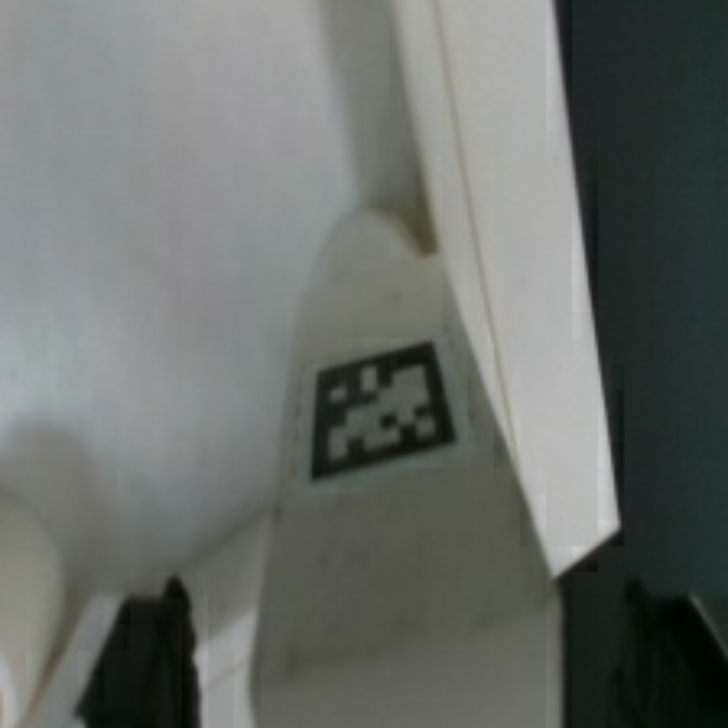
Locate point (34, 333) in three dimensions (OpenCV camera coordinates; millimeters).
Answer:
(-86, -4, 133)

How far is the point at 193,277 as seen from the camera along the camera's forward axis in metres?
0.13

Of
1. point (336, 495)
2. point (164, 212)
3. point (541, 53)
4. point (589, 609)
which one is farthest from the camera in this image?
point (589, 609)

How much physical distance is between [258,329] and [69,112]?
5.2 cm

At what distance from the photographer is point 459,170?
104 millimetres

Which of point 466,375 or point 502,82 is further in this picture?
point 502,82

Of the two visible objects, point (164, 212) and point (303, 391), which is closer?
point (303, 391)

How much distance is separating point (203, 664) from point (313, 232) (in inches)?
2.61

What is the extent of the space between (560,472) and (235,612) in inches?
3.21

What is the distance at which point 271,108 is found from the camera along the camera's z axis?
4.88 inches

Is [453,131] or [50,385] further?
[50,385]

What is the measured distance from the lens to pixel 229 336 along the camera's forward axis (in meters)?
0.14

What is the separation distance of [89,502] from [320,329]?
0.284ft

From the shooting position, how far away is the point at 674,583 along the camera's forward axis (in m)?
0.17

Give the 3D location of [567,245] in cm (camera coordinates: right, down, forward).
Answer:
(4.2, -1.3, 10.9)

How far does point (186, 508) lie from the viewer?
14.5cm

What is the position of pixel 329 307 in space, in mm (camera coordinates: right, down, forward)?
(-8, -6, 103)

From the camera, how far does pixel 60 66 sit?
0.12 meters

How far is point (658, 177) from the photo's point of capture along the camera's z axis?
5.38 inches

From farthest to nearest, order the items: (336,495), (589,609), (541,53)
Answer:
(589,609), (541,53), (336,495)

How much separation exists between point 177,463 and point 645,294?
0.13 m

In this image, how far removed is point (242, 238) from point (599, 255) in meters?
0.10

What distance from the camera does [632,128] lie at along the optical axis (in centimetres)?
13.3
